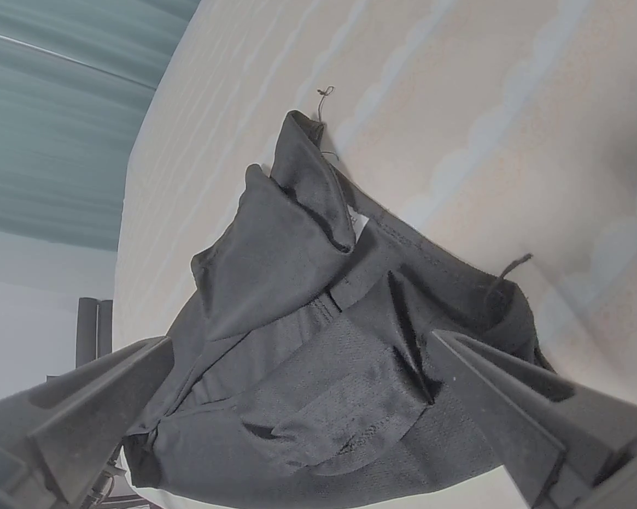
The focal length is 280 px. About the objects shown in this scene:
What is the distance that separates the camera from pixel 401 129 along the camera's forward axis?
14.9cm

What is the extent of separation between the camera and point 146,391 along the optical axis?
77 millimetres

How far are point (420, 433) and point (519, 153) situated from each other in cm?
12.9

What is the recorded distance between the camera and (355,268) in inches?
6.55

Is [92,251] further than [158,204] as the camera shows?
Yes

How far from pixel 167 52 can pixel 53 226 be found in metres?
1.71

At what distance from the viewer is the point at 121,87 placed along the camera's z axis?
113.2 centimetres

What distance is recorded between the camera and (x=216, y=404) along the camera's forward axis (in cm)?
25.1

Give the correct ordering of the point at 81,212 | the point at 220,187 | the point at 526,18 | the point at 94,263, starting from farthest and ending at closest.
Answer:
1. the point at 94,263
2. the point at 81,212
3. the point at 220,187
4. the point at 526,18

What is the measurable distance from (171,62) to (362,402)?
48.87 inches

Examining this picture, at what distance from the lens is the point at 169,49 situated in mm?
1082

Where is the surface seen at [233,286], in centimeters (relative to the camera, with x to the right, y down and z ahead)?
(-7.2, 2.9, 23.9)

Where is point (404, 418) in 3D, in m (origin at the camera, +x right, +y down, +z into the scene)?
(0.039, 0.075, 0.122)

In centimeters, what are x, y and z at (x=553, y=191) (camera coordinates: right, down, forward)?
(9.6, -2.1, 9.6)

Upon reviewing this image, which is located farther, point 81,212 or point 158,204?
point 81,212

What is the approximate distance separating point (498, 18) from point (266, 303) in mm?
228

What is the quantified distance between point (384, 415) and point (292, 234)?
118 mm

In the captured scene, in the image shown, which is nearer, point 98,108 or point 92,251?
point 98,108

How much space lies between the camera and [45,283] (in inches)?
66.10

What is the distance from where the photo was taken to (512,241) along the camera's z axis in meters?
0.11

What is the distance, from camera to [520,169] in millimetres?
105

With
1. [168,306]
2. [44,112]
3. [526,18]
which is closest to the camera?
[526,18]

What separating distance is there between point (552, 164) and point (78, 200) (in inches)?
95.06
